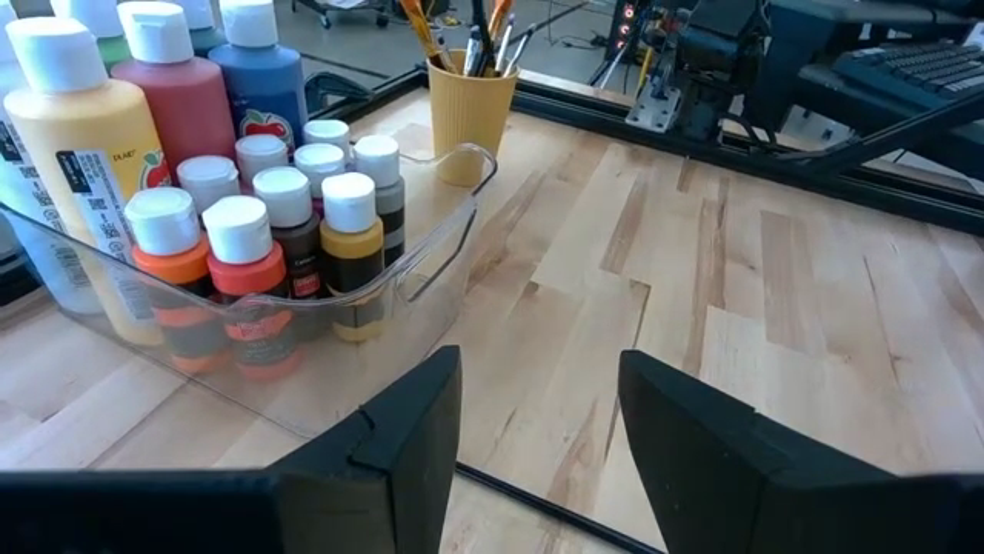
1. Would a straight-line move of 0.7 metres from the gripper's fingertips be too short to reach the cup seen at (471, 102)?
Nope.
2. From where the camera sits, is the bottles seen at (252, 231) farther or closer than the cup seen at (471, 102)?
Closer.
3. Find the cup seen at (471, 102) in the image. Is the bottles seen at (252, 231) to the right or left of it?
Left.
